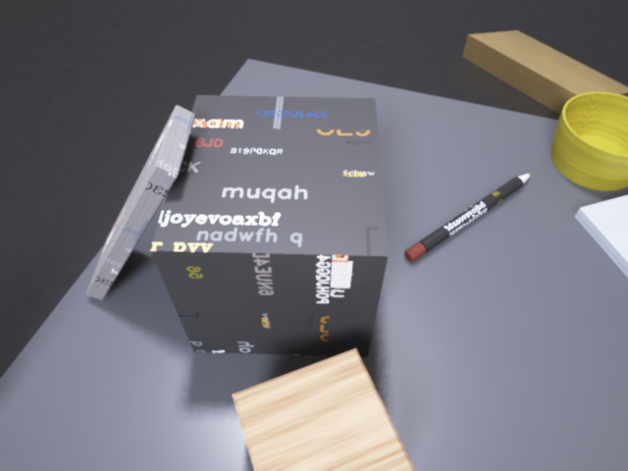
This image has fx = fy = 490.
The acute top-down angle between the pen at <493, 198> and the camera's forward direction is 52 degrees.
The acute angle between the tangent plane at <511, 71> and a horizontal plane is 90 degrees.
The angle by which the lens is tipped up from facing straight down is 39 degrees.
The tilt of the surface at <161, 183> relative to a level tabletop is 90 degrees.
